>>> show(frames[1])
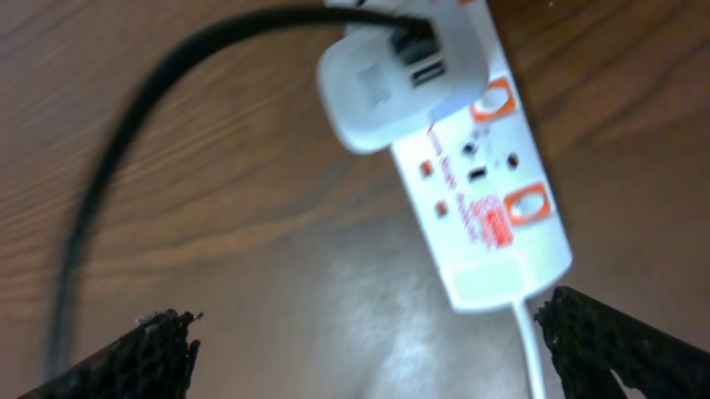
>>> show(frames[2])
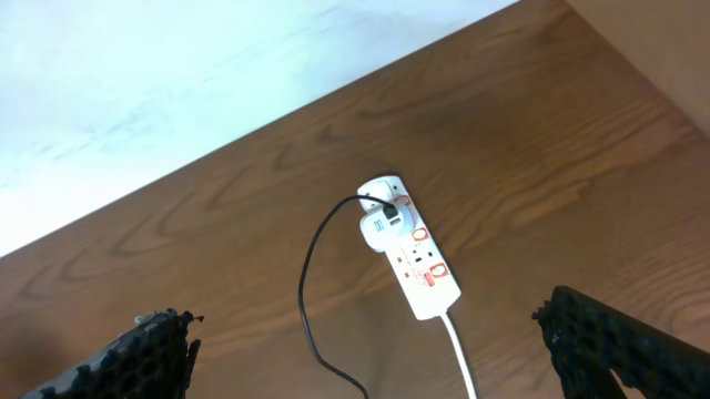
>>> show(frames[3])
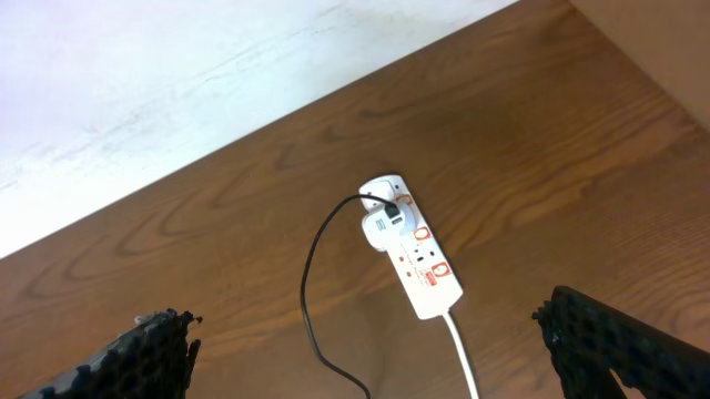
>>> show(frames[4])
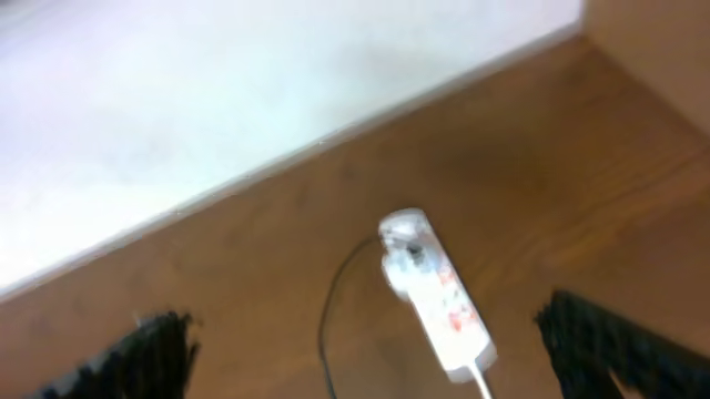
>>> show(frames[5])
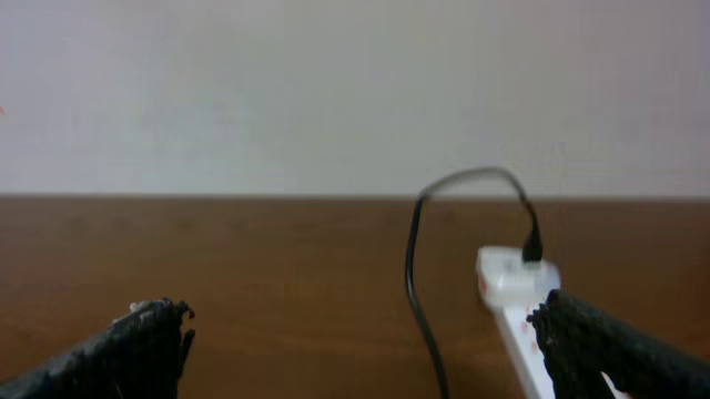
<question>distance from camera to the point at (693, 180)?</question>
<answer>About 58.9 cm.</answer>
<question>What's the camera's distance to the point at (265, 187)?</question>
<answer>Close to 66.1 cm.</answer>
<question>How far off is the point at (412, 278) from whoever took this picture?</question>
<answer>Close to 42.4 cm.</answer>
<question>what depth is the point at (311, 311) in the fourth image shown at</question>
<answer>51.8 cm or so.</answer>
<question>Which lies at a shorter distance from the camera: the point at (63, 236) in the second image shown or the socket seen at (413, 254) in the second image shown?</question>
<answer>The socket seen at (413, 254) in the second image shown is nearer the lens.</answer>
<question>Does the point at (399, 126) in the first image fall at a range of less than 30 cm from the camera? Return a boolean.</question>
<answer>true</answer>
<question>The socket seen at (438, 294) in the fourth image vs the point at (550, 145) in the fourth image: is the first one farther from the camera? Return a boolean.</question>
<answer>false</answer>
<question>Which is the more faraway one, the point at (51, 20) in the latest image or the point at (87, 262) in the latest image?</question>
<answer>The point at (51, 20) in the latest image is farther.</answer>
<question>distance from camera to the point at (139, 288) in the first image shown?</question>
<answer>About 28.5 cm from the camera.</answer>
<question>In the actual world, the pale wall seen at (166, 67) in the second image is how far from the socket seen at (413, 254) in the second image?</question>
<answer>Straight line: 42.7 cm.</answer>
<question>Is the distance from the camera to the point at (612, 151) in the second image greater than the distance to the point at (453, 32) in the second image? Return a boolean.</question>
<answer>false</answer>
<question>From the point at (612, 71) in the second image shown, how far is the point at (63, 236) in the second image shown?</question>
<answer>Looks like 99.2 cm.</answer>
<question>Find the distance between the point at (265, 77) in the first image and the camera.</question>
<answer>That's 22.2 cm.</answer>
